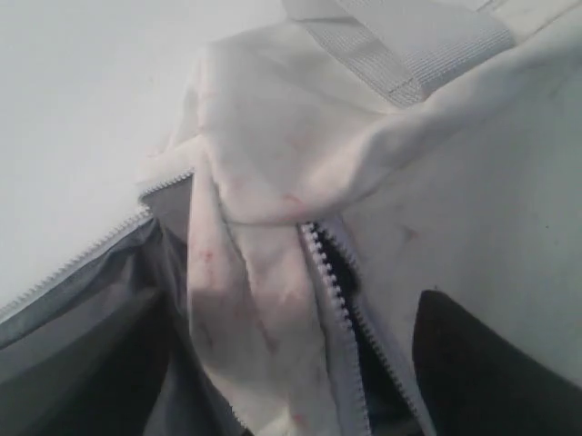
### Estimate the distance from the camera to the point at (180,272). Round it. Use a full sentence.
The distance between the lens and the point at (180,272) is 25 cm.

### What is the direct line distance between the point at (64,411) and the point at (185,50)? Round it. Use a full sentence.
The distance separating the point at (64,411) and the point at (185,50) is roughly 24 cm.

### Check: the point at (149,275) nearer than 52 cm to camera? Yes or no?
yes

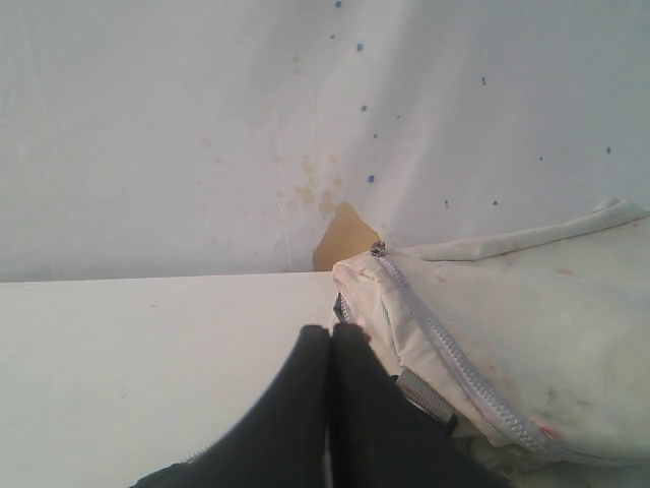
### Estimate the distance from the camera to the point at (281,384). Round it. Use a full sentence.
The distance between the lens and the point at (281,384) is 9 cm.

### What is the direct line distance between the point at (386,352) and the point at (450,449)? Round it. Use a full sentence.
The distance separating the point at (386,352) and the point at (450,449) is roughly 28 cm.

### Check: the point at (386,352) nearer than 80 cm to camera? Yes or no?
yes

